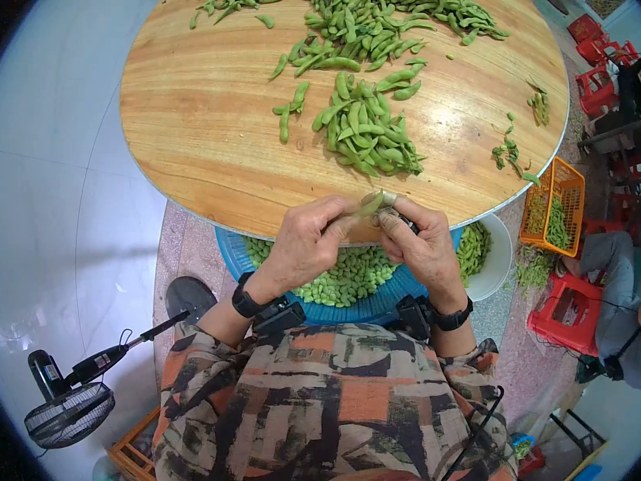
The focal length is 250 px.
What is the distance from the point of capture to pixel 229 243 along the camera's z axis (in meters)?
0.407

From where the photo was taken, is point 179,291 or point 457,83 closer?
point 457,83

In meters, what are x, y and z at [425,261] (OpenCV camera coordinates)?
(0.106, 0.022, 0.233)

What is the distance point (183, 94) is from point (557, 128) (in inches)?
28.43

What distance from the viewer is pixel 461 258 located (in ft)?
2.516

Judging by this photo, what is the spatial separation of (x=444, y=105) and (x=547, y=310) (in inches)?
51.46

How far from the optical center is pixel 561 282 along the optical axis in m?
0.831

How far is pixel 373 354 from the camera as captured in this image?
0.281m

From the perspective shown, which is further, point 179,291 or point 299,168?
point 179,291

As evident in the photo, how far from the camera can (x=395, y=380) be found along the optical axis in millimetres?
240

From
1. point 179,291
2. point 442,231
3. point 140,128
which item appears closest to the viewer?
point 442,231

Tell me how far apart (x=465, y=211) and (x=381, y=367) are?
9.55 inches

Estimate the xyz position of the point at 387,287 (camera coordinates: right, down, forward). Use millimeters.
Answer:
(122, 87, 433)

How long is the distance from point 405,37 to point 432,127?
17.8cm

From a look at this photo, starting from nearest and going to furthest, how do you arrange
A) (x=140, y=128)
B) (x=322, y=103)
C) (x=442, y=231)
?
(x=442, y=231) < (x=322, y=103) < (x=140, y=128)

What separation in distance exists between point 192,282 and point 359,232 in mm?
1216

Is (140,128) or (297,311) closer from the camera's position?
(297,311)

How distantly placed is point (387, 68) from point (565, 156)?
155.8 cm

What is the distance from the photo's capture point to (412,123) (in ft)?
1.008

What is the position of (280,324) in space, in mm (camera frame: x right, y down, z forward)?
(-53, 110, 309)

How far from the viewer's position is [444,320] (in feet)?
0.909

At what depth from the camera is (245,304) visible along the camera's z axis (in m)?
0.283

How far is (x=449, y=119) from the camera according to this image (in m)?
0.297
